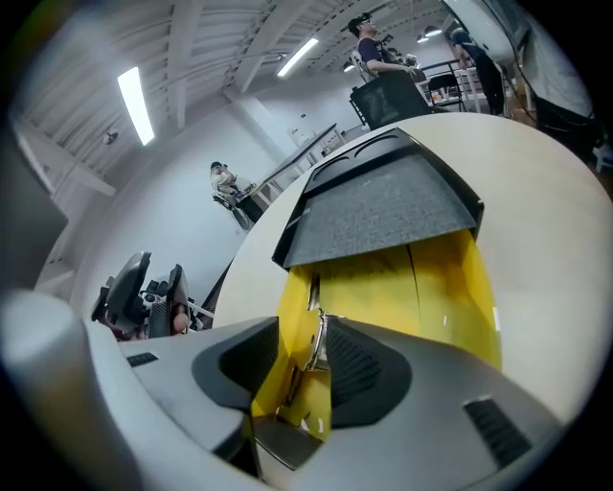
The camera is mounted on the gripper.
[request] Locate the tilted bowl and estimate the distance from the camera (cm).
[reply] I can't answer that: there isn't a tilted bowl in the photo.
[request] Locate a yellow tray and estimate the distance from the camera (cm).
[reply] [431, 289], 10.8cm
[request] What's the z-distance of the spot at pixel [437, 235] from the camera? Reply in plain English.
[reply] The camera is 8.6cm from the spot at pixel [437, 235].
